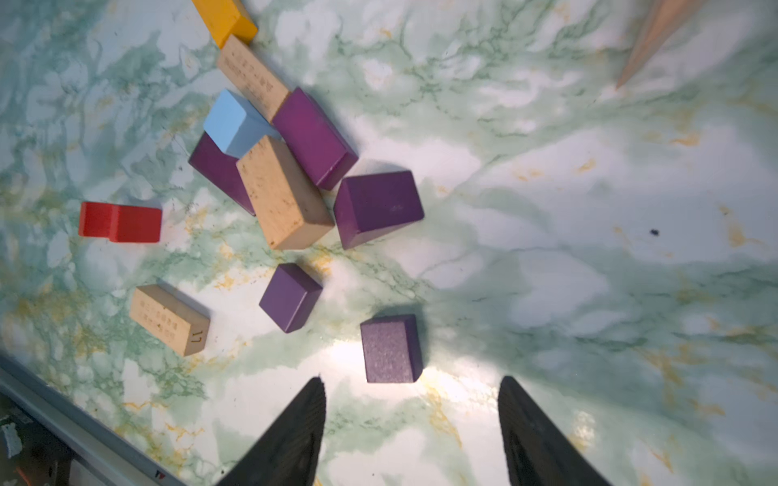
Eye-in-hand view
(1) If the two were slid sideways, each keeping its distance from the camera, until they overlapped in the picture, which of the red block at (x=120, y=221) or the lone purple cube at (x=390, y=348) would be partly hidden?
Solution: The red block.
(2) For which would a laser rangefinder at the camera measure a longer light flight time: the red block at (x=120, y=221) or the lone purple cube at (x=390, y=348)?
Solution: The red block.
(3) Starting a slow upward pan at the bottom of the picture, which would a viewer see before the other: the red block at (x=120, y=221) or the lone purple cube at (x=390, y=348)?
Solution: The lone purple cube.
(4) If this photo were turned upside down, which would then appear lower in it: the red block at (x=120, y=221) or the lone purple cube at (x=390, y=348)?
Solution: The red block.
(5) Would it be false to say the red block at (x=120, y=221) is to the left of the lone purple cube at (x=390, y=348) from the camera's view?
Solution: No.
